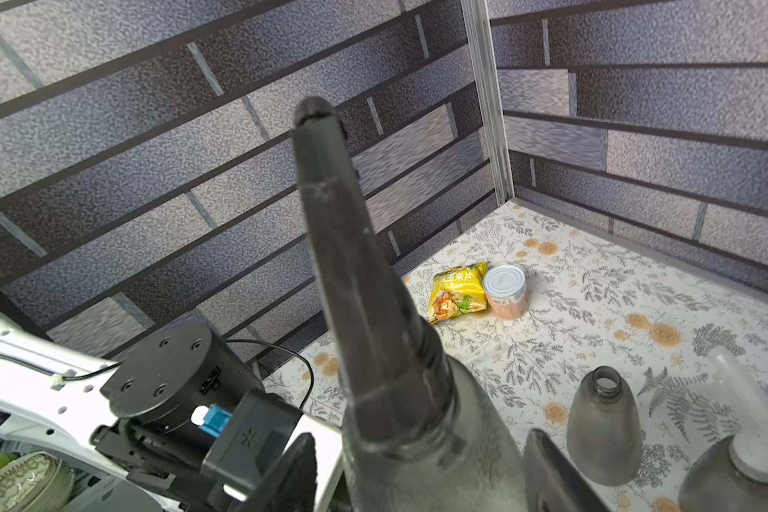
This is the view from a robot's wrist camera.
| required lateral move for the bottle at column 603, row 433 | Right. |
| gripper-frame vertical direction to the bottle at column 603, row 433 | Down. |
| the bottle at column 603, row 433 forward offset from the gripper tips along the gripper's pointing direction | 18.1cm. |
